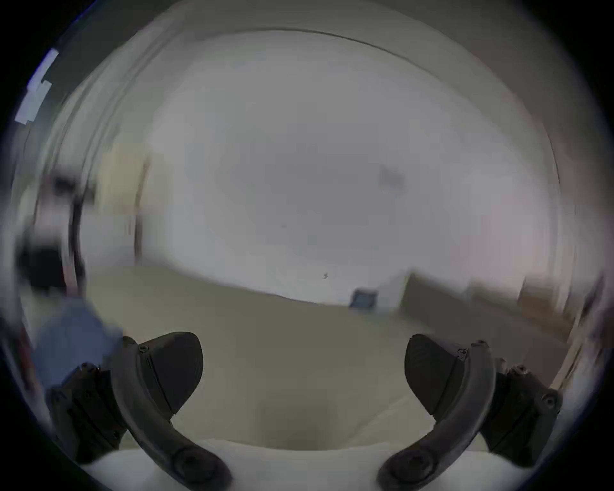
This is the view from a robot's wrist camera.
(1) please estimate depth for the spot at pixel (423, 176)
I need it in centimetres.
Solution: About 114.6 centimetres
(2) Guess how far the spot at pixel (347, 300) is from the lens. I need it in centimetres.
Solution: About 120.1 centimetres
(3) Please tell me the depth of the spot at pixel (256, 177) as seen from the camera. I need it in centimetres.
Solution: About 116.0 centimetres
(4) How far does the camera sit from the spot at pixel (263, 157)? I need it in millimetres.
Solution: About 1149 millimetres
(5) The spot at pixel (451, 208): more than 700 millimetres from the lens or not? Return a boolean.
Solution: True
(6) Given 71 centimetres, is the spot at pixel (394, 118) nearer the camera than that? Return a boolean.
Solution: False
